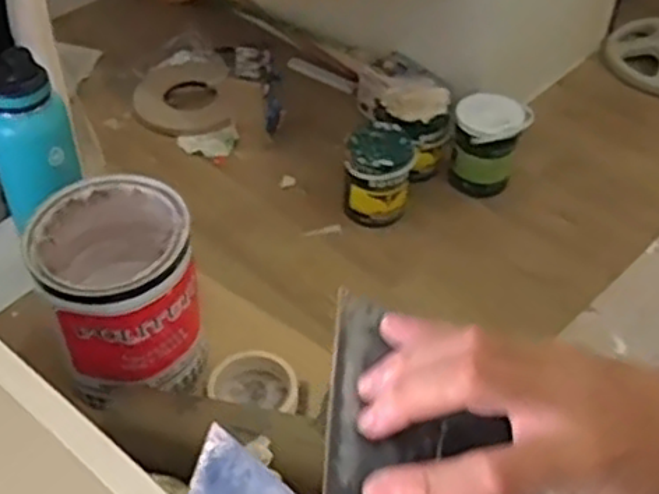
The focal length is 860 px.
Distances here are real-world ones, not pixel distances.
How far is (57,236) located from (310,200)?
1369 millimetres

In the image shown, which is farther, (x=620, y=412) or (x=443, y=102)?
(x=443, y=102)

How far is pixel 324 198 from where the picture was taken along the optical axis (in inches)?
86.94

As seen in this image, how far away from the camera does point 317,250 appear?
7.133 feet

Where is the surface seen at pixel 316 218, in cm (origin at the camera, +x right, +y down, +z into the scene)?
(-3.5, -7.4, 222.2)

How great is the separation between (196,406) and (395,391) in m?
0.527

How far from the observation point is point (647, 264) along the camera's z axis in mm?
1293

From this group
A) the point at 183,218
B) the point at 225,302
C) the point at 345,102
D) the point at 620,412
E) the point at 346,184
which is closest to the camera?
the point at 620,412

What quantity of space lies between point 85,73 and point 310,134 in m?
0.797

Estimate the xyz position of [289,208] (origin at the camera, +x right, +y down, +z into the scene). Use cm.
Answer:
(-10.4, -10.0, 223.6)

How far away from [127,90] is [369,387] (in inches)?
88.94

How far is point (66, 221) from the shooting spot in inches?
34.32

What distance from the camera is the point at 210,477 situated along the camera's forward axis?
341 mm

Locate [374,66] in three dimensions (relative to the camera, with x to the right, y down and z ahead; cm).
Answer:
(12.5, -49.9, 237.2)

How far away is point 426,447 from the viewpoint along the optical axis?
0.360 m

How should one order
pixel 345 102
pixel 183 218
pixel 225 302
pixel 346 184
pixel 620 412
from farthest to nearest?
pixel 345 102
pixel 346 184
pixel 225 302
pixel 183 218
pixel 620 412

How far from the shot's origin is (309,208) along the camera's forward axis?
2.221m

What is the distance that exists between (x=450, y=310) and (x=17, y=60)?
1574mm

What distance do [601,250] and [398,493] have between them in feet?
6.351

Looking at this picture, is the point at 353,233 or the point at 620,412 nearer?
the point at 620,412

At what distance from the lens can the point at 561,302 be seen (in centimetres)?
219.5

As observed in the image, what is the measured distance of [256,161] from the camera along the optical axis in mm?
2247

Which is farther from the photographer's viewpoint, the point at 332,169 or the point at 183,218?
the point at 332,169
